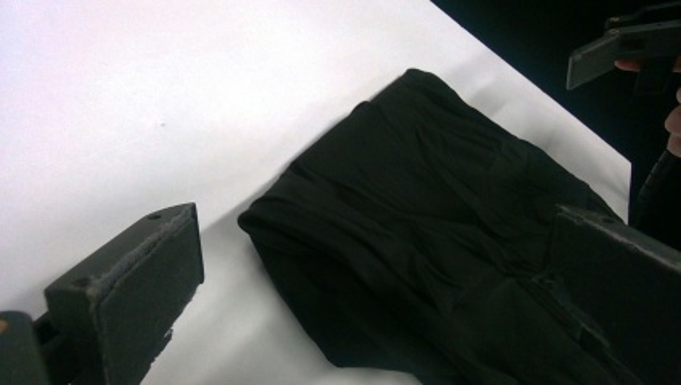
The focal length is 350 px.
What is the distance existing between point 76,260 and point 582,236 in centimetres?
14.0

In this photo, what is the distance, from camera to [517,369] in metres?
0.15

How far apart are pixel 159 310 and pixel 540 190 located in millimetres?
249

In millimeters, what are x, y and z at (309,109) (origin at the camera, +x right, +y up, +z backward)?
(-18, 48, -203)

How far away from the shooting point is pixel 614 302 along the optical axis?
0.223ft

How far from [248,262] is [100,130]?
0.08m

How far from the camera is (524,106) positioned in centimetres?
35.3

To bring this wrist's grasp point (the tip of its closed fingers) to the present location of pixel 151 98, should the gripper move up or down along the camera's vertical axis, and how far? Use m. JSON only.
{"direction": "up", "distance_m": 0.051}

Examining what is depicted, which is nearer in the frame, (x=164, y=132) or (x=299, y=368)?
(x=299, y=368)

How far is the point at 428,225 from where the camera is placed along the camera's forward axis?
17.8 cm

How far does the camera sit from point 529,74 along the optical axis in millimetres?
442

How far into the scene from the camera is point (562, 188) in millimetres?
253

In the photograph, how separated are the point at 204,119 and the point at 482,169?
0.17 meters

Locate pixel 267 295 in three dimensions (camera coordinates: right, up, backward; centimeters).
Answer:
(-2.7, -3.8, -12.9)

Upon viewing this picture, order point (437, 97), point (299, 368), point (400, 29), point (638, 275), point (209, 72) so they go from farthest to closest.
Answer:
point (400, 29) > point (437, 97) > point (209, 72) > point (299, 368) > point (638, 275)

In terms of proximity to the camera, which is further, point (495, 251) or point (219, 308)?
point (495, 251)

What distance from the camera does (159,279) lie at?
0.07m

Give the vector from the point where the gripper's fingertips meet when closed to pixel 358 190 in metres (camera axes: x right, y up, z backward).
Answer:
(-0.001, 0.009, -0.058)

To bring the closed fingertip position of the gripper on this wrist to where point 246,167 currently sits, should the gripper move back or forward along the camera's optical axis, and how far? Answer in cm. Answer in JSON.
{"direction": "forward", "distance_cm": 4.6}

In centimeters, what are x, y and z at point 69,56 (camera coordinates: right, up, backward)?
(-12.0, 6.0, -15.3)

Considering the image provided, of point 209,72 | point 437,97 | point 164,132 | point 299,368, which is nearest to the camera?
point 299,368

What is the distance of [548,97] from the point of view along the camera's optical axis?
1.327 feet

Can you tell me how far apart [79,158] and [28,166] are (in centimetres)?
1.5

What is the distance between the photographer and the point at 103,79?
0.505 ft

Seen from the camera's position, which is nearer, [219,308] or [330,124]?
[219,308]

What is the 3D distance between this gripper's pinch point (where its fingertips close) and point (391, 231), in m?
0.05

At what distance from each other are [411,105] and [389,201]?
0.09 metres
